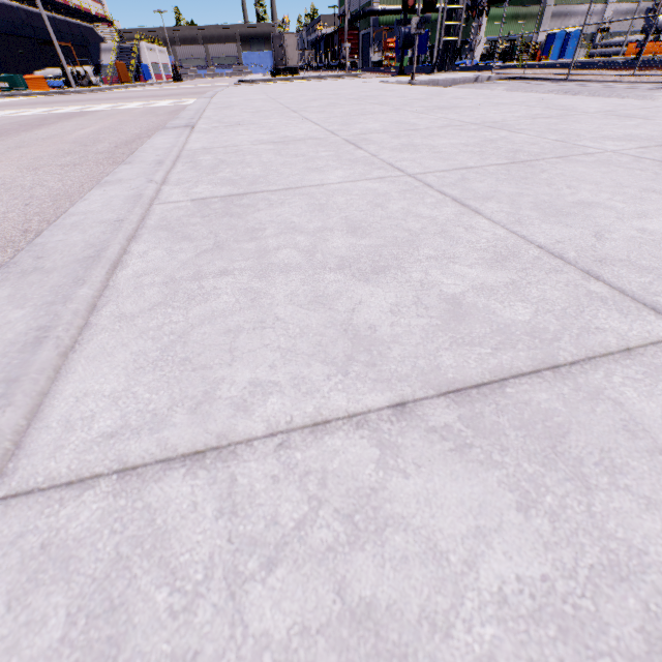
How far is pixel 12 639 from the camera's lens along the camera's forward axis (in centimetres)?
34

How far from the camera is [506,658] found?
12.5 inches

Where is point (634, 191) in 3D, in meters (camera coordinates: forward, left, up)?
(1.35, -1.24, 0.57)

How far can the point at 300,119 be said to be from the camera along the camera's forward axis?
3801mm

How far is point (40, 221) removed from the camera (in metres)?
2.20

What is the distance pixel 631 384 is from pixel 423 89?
8.43 meters

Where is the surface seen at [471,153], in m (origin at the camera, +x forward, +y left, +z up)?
(2.03, -0.86, 1.09)

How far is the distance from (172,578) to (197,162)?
7.78 ft

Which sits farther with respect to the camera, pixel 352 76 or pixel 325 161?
pixel 352 76

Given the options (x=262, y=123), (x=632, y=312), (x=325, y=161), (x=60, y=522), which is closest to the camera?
(x=60, y=522)

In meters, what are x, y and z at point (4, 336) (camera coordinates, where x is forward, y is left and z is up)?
(0.72, 0.71, -0.01)

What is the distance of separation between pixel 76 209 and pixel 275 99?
6.55 m

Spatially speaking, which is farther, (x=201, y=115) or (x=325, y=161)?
(x=201, y=115)

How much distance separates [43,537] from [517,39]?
189 feet

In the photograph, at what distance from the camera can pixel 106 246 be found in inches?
42.6

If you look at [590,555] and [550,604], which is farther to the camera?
[590,555]

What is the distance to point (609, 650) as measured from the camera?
1.05 ft

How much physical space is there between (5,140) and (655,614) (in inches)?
339

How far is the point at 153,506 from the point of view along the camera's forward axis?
44cm

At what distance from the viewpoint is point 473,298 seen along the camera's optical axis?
798 mm

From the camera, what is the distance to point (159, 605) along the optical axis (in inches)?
14.2

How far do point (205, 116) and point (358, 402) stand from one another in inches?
211

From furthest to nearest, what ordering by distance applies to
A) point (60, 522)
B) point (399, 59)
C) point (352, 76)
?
point (352, 76)
point (399, 59)
point (60, 522)
